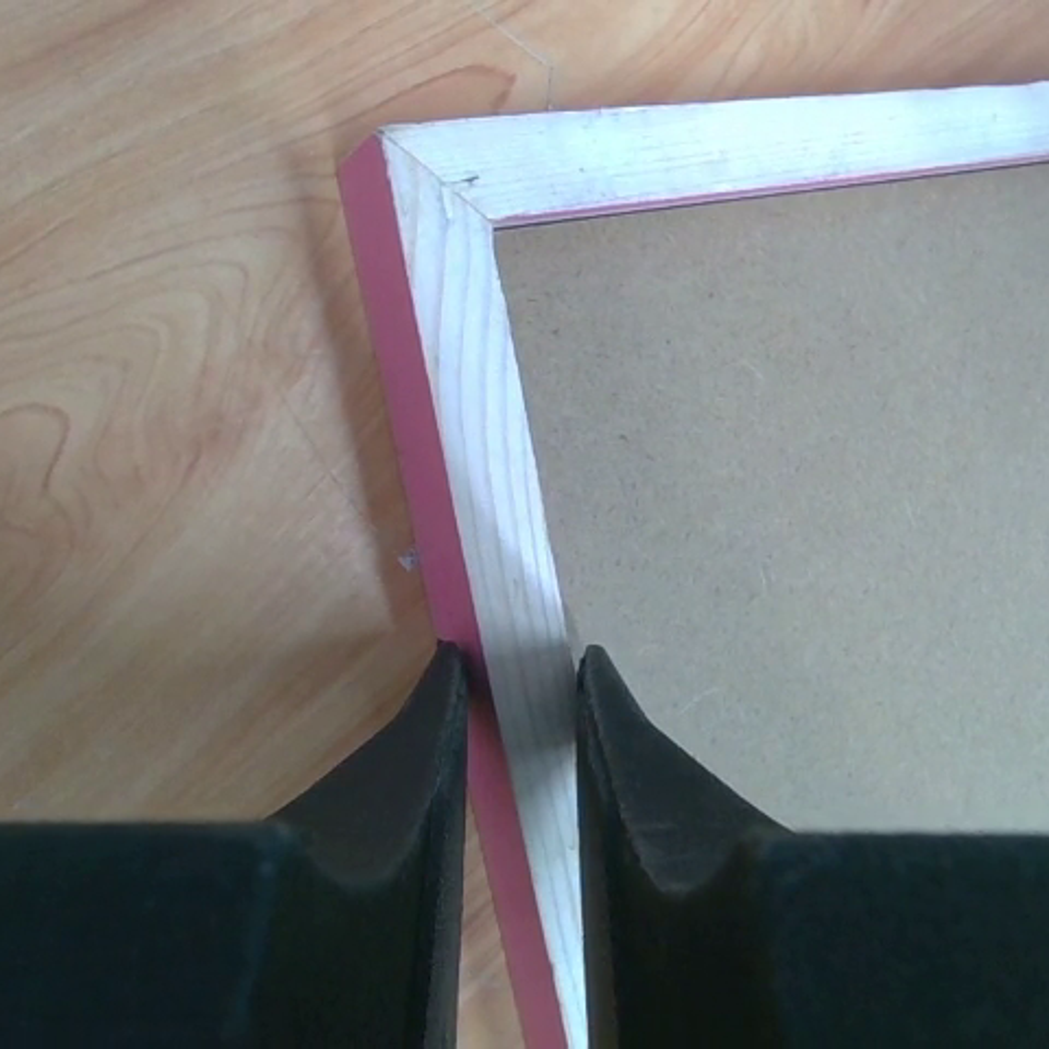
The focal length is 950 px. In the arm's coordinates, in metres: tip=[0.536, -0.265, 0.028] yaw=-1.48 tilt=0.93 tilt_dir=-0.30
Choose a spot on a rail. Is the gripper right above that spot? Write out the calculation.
Rail: pixel (519, 656)
Where the gripper would land: (527, 651)
Offset right in the picture ≈ -0.003 m
Offset up in the picture ≈ -0.001 m
Picture right, in the arm's axes = (cos(yaw), sin(yaw)) = (cos(-1.48), sin(-1.48)) = (0.091, -0.996)
Picture up, in the arm's axes = (-sin(yaw), cos(yaw)) = (0.996, 0.091)
Move = offset right × picture right + offset up × picture up = -0.003 × (0.091, -0.996) + (-0.001) × (0.996, 0.091) = (-0.001, 0.003) m
New position = tip + move = (0.536, -0.265) + (-0.001, 0.003) = (0.535, -0.262) m
Length of the move = √((-0.001)² + 0.003²) = 0.003 m
Lined up (within 0.02 m)? 0.003 < 0.02, so yes
